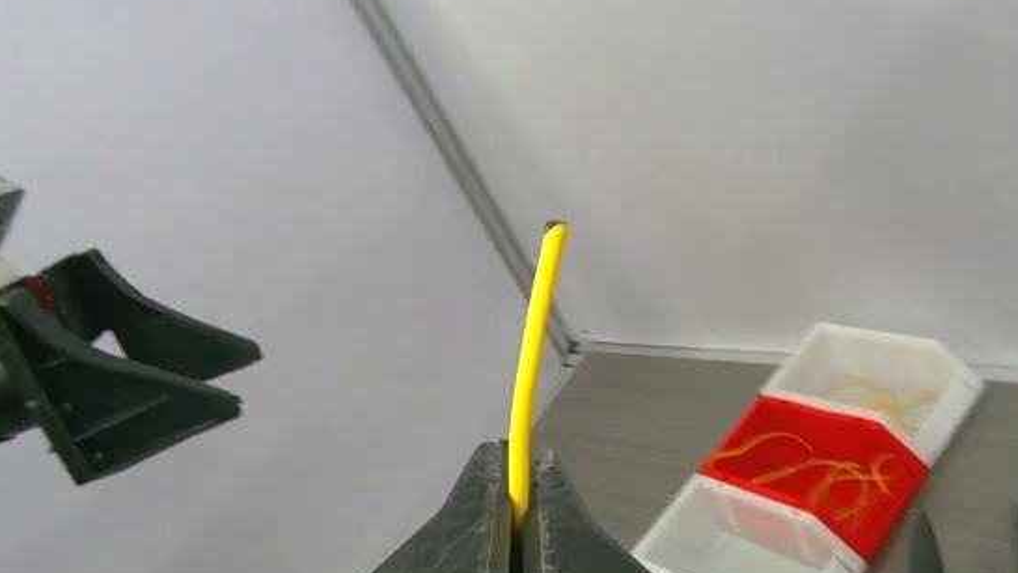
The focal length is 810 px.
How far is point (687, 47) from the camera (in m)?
0.821
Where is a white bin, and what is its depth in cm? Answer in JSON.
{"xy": [890, 377], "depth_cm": 88.5}
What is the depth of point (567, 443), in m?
1.104
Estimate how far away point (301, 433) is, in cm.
101.3
